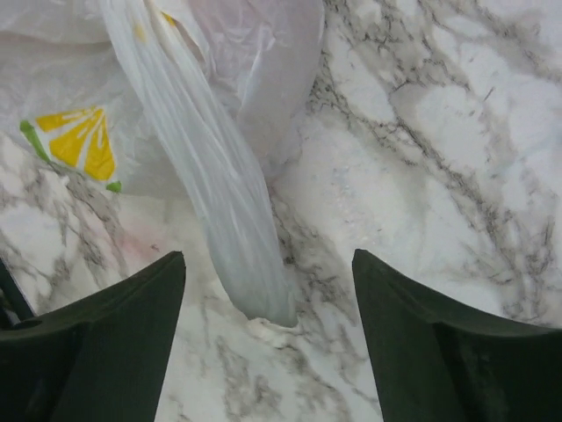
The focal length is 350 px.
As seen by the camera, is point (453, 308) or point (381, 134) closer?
point (453, 308)

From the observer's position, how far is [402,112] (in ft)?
0.78

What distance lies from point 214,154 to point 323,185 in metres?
0.14

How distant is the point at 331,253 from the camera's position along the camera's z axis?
0.25 m

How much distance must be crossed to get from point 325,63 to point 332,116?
0.120 ft

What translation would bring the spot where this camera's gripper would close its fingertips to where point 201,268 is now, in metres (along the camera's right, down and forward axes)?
(-0.053, 0.021, 0.101)

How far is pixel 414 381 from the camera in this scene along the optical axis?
77 mm

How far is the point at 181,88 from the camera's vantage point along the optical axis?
118mm

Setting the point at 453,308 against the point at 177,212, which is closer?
the point at 453,308

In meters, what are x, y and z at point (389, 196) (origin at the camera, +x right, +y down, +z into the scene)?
(0.074, -0.011, 0.242)

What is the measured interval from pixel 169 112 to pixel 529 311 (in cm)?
27.0

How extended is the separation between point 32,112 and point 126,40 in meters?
0.11

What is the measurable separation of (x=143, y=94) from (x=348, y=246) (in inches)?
6.75

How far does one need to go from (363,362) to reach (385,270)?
0.16 meters

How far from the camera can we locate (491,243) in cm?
24.1

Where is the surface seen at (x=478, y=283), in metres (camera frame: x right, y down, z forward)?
(0.138, 0.050, 0.243)

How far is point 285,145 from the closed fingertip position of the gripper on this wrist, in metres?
0.12

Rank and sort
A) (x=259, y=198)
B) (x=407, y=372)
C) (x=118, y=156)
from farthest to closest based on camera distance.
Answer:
(x=118, y=156) → (x=259, y=198) → (x=407, y=372)

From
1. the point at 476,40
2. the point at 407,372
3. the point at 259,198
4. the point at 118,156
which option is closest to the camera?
the point at 407,372

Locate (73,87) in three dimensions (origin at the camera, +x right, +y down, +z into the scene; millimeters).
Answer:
(-109, -65, 178)

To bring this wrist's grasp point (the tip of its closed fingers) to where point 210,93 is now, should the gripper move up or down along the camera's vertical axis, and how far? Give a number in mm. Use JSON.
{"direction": "up", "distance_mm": 61}

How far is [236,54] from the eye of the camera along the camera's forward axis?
13.5 cm

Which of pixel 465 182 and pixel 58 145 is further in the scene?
pixel 465 182

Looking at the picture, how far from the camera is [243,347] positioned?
0.25 metres

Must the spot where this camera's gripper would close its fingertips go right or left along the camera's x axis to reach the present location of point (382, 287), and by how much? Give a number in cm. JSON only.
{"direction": "right", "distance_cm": 3.5}

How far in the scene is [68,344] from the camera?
64 millimetres

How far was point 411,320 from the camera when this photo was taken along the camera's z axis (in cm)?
7.9
